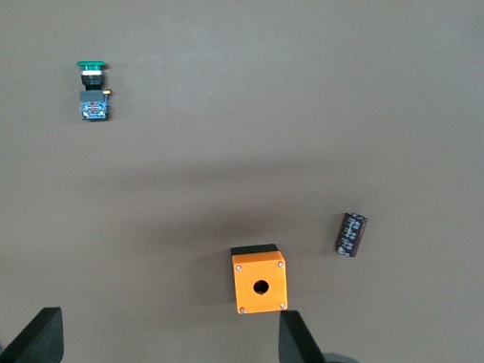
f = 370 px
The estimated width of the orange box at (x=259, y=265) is 7 cm.
